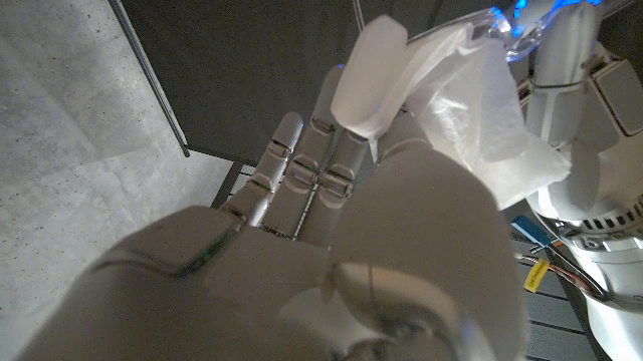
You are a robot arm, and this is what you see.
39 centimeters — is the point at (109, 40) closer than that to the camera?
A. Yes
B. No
B

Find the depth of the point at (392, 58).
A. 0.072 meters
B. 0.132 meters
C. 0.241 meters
A

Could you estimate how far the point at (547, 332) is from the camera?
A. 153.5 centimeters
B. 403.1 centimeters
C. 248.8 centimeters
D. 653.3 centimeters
A

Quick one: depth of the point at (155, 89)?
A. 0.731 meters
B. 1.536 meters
A

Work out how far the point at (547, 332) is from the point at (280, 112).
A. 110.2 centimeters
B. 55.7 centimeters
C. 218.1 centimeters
C

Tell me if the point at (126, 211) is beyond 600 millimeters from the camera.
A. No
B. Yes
B

